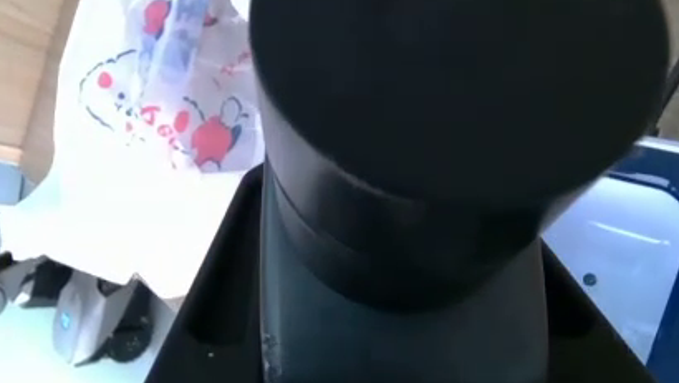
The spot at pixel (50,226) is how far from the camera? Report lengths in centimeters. Roughly 31.7 cm.
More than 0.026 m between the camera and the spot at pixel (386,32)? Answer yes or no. Yes.
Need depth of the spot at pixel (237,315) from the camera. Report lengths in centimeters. Roughly 8.4 cm.
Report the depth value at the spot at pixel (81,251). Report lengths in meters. Roughly 0.315 m.
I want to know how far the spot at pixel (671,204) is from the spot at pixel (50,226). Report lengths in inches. Roughly 12.4 in.
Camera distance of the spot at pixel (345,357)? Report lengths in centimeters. Roughly 6.5 cm.
